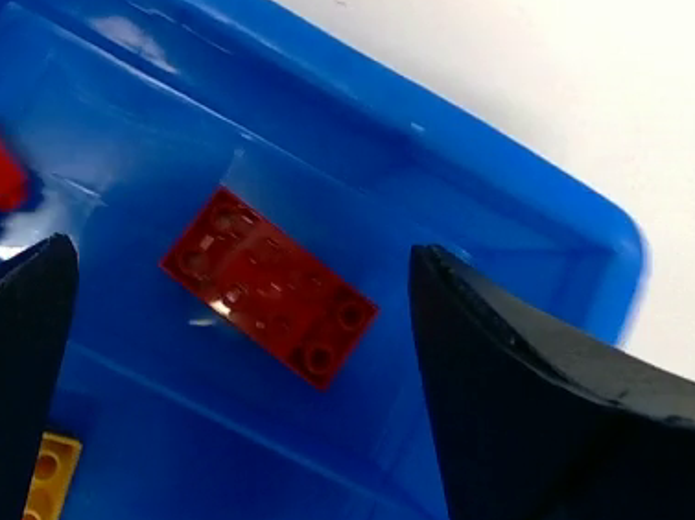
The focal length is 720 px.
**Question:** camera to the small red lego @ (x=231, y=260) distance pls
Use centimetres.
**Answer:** Roughly 22.0 centimetres from the viewpoint.

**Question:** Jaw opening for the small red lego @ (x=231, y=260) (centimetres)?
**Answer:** I'd put it at 3.0 centimetres.

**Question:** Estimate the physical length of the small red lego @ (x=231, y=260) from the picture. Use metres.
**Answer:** It's about 0.062 metres long.

